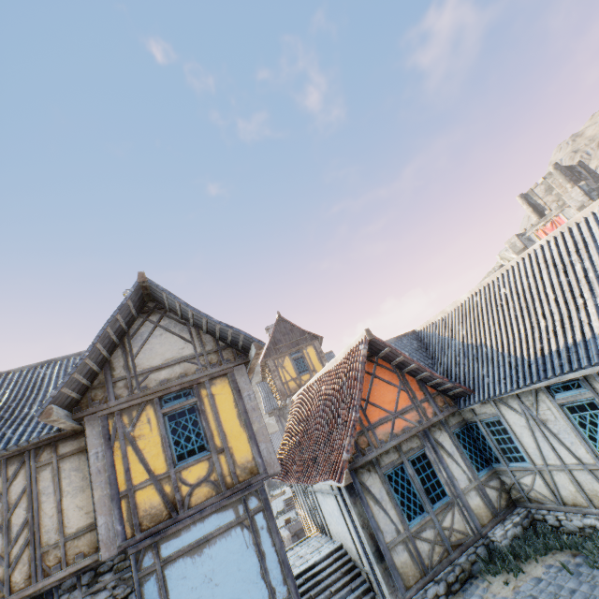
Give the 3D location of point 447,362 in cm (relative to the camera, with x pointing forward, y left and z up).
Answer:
(1039, -515, -219)

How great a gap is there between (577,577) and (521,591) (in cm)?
111

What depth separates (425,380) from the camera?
909 cm

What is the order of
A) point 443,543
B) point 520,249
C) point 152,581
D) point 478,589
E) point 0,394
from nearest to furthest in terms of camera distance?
point 152,581
point 478,589
point 443,543
point 0,394
point 520,249

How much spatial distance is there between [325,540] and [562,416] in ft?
25.1

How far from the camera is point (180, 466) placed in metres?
7.26

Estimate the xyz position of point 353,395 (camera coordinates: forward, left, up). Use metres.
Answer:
(8.00, -1.44, -2.56)

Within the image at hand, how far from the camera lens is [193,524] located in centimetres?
675

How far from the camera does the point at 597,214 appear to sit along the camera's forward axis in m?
7.05

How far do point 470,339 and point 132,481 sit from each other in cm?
1020

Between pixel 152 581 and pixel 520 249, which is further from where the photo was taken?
pixel 520 249

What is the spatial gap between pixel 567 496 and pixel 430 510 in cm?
321

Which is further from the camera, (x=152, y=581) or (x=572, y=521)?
(x=572, y=521)

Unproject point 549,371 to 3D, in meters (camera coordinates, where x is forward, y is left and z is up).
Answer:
(6.65, -5.56, -1.59)

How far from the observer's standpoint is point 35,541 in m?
6.67

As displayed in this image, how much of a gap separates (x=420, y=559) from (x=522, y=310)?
270 inches

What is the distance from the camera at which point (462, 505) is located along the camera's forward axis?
8234 millimetres

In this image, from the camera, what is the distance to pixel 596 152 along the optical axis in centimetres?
7081

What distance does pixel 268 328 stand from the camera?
2984cm

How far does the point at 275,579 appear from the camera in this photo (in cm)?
664

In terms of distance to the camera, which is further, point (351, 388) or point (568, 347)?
point (351, 388)

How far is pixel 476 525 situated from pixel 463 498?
25.5 inches

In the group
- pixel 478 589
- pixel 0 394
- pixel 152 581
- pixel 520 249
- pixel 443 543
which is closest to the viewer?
pixel 152 581
